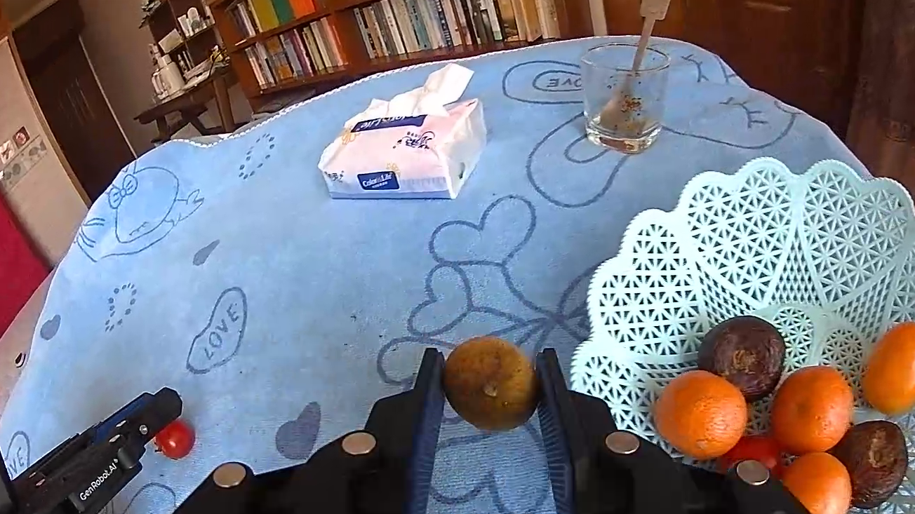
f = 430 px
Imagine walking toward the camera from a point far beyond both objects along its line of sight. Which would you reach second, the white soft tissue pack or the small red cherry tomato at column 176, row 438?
the small red cherry tomato
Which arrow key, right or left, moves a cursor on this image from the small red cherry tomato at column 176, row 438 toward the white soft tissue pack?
right
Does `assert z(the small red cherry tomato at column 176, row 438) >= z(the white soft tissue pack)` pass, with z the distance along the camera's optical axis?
no
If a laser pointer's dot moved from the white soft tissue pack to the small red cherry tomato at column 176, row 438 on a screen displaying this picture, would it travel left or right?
left
